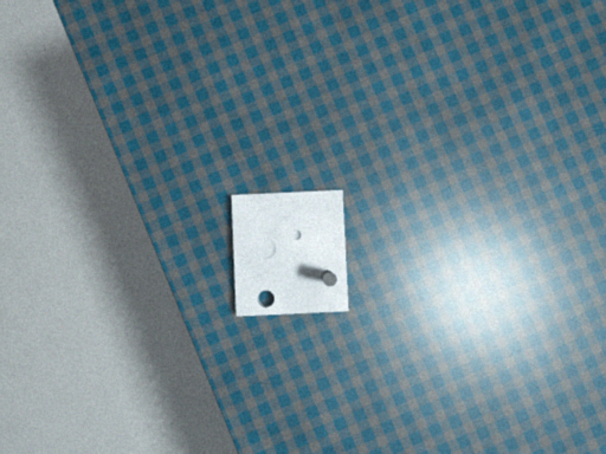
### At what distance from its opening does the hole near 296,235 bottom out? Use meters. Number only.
0.007

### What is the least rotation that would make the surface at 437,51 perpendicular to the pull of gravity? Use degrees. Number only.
0

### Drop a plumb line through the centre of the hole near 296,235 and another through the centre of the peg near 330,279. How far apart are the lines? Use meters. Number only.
0.061

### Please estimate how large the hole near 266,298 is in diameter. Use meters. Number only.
0.021

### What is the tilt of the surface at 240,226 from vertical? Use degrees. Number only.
90

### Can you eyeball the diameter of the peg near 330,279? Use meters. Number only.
0.015

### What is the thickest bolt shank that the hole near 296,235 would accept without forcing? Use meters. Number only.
0.012

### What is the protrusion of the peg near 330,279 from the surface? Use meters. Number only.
0.061

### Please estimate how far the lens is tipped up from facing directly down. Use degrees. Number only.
3

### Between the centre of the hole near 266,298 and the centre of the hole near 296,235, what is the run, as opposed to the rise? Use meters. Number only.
0.083

